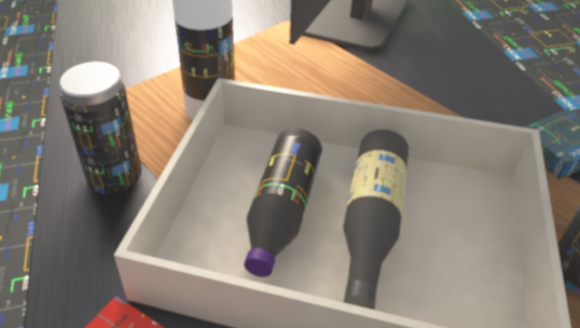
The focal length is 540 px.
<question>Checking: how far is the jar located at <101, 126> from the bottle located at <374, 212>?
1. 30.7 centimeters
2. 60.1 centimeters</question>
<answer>1</answer>
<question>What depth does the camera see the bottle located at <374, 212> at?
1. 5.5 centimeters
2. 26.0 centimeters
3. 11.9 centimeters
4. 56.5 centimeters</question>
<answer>4</answer>
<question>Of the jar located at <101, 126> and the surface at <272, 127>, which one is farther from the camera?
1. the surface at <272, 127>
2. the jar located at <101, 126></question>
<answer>1</answer>
